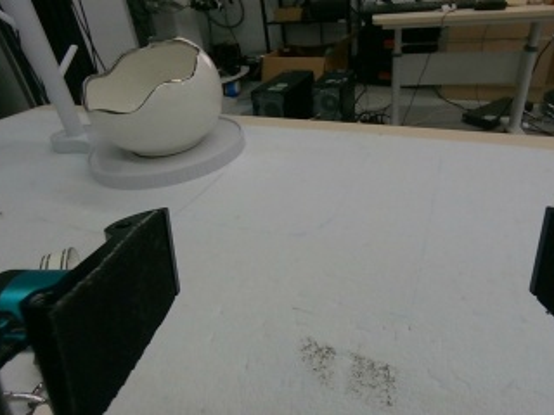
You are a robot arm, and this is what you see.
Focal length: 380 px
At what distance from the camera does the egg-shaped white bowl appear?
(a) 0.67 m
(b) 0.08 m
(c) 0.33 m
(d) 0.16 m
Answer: c
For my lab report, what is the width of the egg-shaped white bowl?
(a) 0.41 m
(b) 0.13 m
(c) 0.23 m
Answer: b
